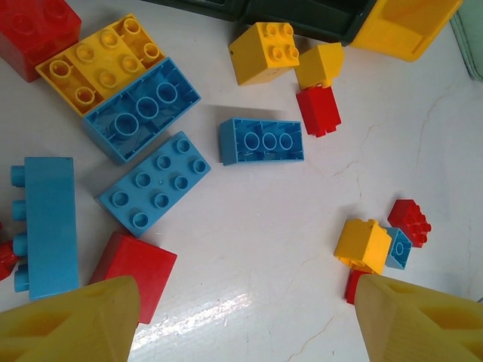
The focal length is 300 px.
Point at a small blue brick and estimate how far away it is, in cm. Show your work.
Position in the image: (247, 139)
Edges: (260, 119), (262, 162)
Span in the image = sqrt((262 - 260)^2 + (162 - 119)^2) = 43 px
True span ≈ 3.1 cm
Depth = focal length * true span / span in the image = 300 * 3.1 / 43 = 21.6 cm
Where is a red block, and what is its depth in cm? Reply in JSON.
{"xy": [38, 28], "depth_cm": 13.1}
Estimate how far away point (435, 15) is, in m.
0.308
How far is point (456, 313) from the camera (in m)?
0.069
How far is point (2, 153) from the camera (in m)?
0.151
